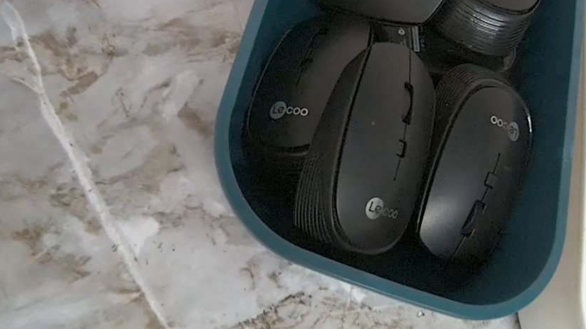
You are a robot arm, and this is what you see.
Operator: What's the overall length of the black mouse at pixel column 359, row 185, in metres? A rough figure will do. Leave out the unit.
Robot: 0.09
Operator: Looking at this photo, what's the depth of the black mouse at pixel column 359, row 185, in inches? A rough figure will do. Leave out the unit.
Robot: 8
